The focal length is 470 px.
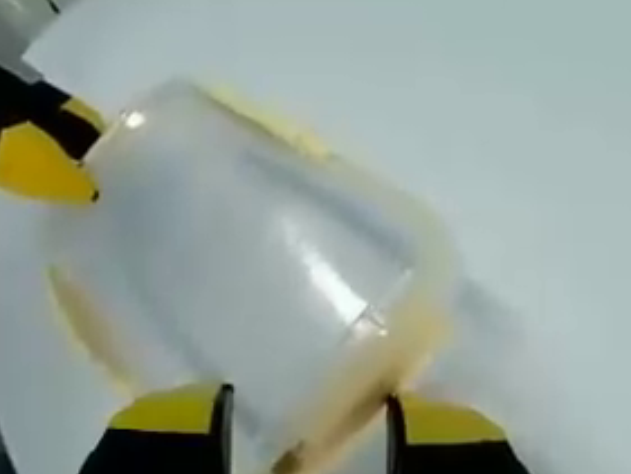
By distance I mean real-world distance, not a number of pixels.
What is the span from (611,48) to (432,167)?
121mm

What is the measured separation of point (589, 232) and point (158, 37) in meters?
0.384

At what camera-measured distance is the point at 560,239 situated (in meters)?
0.182

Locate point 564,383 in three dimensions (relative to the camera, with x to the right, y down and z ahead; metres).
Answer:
(0.094, 0.058, 0.159)

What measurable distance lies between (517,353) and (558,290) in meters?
0.030

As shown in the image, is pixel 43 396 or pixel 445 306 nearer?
pixel 445 306

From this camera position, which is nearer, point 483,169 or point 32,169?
point 32,169

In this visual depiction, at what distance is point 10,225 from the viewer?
37.1cm

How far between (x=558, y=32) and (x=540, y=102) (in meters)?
0.052

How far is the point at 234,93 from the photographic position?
1.007 feet

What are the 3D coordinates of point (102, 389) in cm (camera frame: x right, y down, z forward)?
(-12.2, 9.2, 24.9)

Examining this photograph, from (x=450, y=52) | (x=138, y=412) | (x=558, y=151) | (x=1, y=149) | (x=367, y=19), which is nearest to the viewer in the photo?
(x=138, y=412)

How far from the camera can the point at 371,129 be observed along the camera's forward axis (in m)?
0.246

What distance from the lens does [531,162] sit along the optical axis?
0.658ft

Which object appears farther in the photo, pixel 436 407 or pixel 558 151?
pixel 558 151

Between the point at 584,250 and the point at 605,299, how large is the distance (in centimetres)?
2.3

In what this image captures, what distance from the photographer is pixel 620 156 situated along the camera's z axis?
0.595 feet

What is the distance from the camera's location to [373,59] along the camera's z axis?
26.7 centimetres

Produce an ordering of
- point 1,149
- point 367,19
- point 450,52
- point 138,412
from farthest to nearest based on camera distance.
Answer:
1. point 367,19
2. point 450,52
3. point 1,149
4. point 138,412

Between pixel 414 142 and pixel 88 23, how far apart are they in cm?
47.3

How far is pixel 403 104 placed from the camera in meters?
0.245

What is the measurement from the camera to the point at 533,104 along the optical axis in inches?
8.32

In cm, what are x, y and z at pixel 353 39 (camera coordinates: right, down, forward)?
(2.5, -12.4, 28.2)
